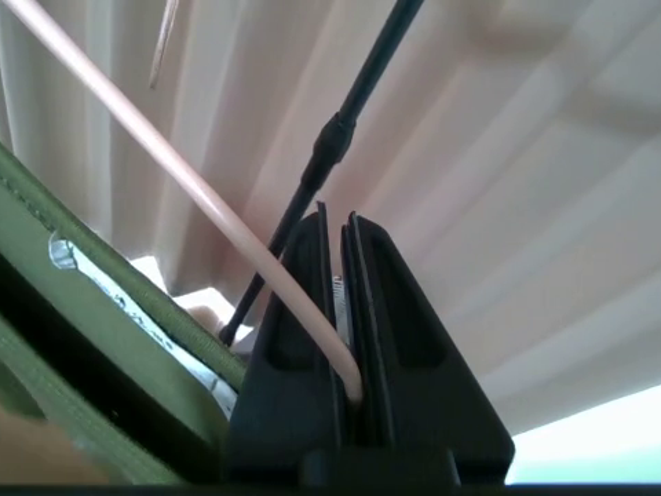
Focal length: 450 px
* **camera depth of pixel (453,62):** 56.0 centimetres
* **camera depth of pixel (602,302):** 74.6 centimetres
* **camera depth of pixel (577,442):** 98.5 centimetres
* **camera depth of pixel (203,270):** 103.8 centimetres
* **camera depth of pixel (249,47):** 61.1 centimetres
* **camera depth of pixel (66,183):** 90.8 centimetres
